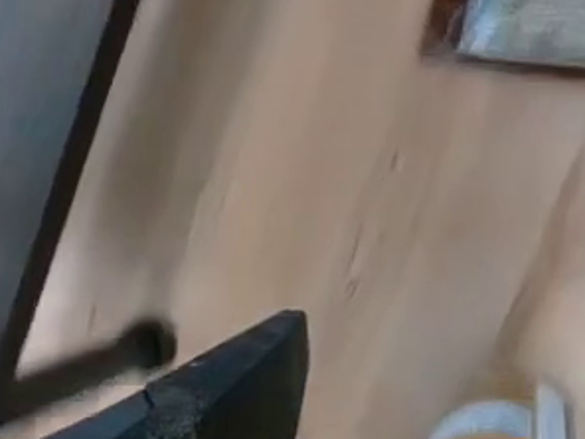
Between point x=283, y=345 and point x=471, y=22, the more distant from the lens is point x=471, y=22.
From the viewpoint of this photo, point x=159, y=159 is 13.2 inches away.
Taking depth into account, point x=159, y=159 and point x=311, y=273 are 3.8 inches apart.
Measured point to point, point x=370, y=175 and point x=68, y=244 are 6.6 inches apart.
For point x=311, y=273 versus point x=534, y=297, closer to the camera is point x=534, y=297.
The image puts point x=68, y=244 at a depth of 14.2 inches.
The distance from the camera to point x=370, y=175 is 11.6 inches.
